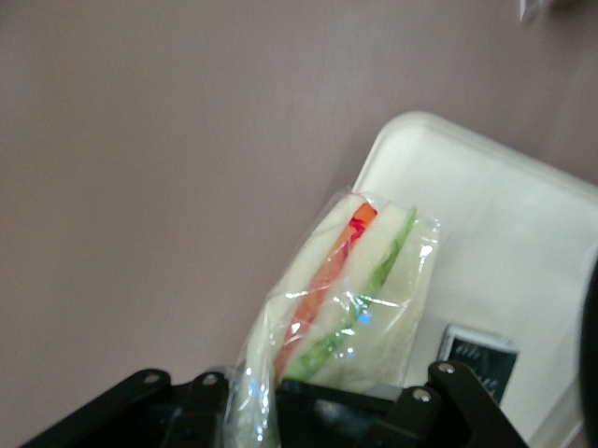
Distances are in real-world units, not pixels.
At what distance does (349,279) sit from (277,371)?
4.6cm

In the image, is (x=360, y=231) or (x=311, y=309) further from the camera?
(x=360, y=231)

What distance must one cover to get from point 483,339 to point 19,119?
479 millimetres

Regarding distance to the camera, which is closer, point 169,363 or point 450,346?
point 450,346

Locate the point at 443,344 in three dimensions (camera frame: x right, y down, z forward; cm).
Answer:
(12.3, 10.6, 31.3)

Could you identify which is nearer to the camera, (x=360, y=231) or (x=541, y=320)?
(x=360, y=231)

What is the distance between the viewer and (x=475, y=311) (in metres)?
0.314

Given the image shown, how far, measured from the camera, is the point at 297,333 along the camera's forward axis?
130 millimetres

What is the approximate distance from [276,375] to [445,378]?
5.1 centimetres

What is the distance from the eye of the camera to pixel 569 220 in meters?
0.290

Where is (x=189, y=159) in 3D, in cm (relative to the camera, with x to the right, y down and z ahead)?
(-10.5, -6.0, 33.0)

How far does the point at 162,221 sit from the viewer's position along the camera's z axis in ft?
1.131

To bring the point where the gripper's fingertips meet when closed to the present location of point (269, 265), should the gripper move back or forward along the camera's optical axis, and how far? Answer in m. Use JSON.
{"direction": "forward", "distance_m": 0.181}

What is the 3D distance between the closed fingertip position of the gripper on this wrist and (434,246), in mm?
81

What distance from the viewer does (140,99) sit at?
12.90 inches

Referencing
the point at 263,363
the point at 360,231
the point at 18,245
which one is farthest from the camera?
the point at 18,245

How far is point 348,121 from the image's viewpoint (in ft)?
0.997

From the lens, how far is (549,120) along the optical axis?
0.922 ft

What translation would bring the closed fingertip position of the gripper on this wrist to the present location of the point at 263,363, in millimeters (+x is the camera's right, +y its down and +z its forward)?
(-4, -7, -36)

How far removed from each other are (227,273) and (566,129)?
311 millimetres

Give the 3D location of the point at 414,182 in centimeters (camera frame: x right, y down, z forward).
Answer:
(9.3, -3.5, 30.1)

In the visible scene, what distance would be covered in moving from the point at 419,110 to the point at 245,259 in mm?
201

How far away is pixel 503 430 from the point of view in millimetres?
81

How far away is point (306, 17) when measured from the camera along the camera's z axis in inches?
11.61

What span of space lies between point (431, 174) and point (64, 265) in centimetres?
37.0

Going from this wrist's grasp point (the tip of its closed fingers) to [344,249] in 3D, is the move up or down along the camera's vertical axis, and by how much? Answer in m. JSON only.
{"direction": "up", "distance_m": 0.043}

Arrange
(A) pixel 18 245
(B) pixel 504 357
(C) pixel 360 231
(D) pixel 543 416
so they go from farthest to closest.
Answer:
(A) pixel 18 245, (D) pixel 543 416, (B) pixel 504 357, (C) pixel 360 231
